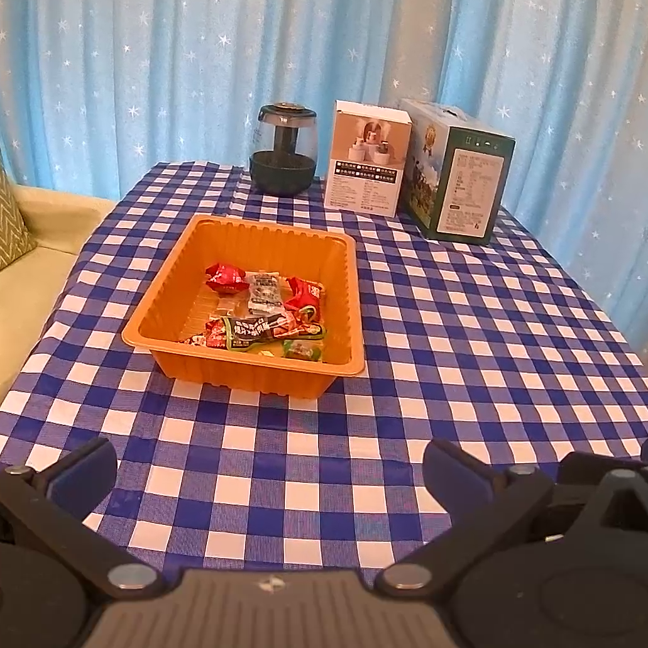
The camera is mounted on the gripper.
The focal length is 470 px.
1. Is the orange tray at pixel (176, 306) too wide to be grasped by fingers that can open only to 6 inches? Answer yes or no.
Yes.
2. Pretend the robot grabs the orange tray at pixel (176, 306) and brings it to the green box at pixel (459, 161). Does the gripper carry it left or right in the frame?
right
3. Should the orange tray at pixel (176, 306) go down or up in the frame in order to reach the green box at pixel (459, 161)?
up
